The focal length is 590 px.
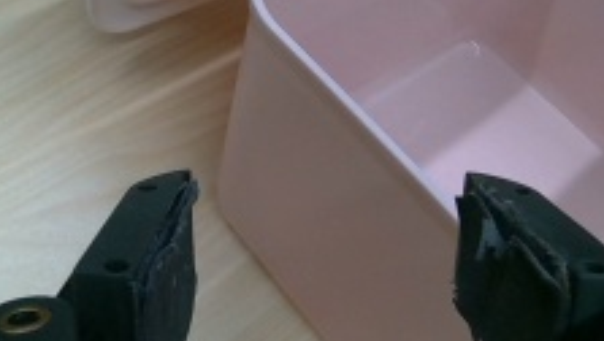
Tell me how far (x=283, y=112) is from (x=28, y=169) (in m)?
0.140

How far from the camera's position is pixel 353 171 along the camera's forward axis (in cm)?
16.8

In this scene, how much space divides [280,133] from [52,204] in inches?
4.81

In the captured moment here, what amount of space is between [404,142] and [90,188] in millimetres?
160

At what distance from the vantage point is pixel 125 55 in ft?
0.993

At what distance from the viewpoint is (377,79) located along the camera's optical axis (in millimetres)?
323

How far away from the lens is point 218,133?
0.955 feet

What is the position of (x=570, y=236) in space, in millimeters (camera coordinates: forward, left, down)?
(82, -37, 9)

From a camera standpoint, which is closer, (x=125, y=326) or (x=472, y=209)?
(x=125, y=326)

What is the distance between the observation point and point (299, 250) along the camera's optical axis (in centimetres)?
22.1

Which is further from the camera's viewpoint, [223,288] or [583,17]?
[583,17]

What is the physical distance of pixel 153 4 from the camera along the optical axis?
0.291 metres

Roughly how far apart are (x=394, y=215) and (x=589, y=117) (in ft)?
0.738

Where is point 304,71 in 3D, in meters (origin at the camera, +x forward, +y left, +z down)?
(0.161, -0.001, -0.027)

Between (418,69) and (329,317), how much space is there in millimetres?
170

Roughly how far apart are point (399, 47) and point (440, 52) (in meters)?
0.052

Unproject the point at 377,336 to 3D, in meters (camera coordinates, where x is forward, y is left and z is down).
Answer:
(0.208, -0.027, 0.059)

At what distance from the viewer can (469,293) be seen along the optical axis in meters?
0.102

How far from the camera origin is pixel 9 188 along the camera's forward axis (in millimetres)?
250

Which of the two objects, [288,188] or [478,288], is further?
[288,188]

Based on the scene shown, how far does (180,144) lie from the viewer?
11.13 inches

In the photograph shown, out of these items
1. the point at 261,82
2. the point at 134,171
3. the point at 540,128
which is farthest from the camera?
the point at 540,128

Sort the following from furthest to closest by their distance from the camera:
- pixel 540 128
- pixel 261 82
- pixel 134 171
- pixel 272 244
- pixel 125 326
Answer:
pixel 540 128 > pixel 134 171 > pixel 272 244 > pixel 261 82 > pixel 125 326
